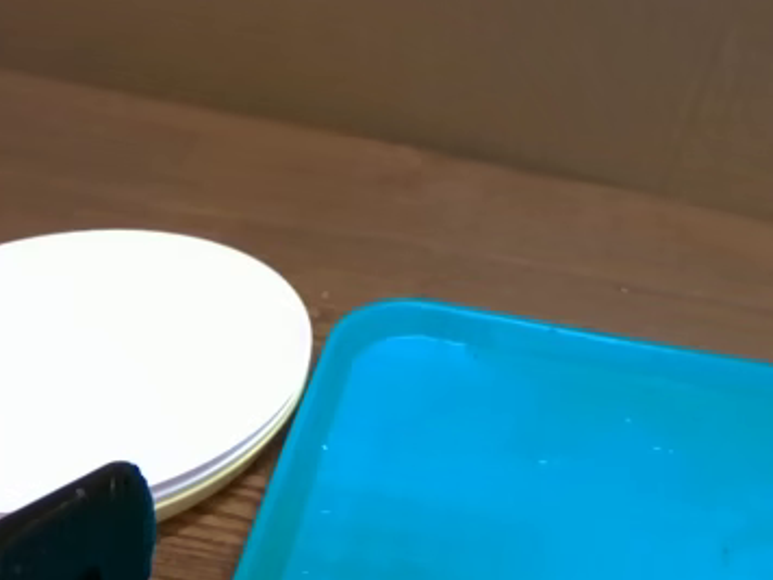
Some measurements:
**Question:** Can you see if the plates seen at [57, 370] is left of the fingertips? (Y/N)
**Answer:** Y

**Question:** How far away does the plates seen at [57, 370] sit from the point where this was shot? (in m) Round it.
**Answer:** Approximately 0.31 m

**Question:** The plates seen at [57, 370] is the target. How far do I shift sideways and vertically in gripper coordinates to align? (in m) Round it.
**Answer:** 0.20 m to the left, 0.11 m down

